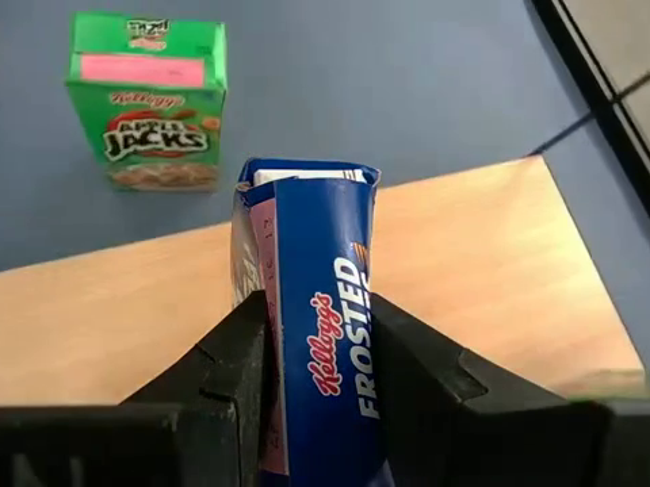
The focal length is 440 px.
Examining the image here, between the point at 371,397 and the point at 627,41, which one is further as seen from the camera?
the point at 627,41

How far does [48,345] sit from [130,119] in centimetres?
12.4

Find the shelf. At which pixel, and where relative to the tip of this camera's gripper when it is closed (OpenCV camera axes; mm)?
[475, 298], offset (94, 16, 179)

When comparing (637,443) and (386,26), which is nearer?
(637,443)

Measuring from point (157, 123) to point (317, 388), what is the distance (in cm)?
18.6

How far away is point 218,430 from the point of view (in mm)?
52

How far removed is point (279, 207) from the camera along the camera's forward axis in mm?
95

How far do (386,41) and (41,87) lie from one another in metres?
0.278

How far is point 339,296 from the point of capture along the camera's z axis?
0.090 metres

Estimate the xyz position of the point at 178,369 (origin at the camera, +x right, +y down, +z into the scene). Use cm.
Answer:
(-2.3, 2.0, 6.7)

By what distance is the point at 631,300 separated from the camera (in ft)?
1.211

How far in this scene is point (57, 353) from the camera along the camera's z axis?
0.216 m

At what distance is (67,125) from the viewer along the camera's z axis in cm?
29.4

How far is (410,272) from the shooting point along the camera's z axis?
28.2cm

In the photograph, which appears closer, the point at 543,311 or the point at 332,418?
the point at 332,418

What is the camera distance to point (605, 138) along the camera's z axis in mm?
420

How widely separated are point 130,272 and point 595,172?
0.386m

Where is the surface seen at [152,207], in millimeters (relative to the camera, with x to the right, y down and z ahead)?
(-117, -24, 291)
